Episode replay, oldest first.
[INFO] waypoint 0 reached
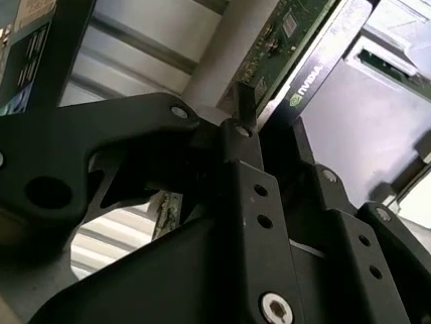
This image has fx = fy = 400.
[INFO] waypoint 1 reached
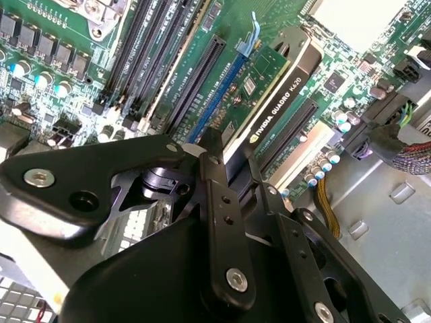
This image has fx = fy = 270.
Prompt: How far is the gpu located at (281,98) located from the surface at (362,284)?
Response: 8.1 centimeters

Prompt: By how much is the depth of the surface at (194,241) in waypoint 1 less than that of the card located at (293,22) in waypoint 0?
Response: 5.4 centimeters

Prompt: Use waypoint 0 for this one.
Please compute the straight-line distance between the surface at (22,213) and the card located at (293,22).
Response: 10.4 centimeters

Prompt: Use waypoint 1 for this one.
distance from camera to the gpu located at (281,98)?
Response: 12.3 centimeters

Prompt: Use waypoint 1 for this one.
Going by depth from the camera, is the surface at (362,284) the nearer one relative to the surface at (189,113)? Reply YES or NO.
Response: YES

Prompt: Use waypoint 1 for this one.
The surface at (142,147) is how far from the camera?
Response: 9.9 centimeters

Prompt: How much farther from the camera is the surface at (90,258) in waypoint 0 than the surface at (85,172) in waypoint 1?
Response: 25.7 centimeters

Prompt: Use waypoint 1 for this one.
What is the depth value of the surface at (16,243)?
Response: 6.1 centimeters

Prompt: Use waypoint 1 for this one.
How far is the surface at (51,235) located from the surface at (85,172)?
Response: 1.9 centimeters

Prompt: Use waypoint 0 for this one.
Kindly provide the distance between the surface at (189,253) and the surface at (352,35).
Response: 8.5 centimeters

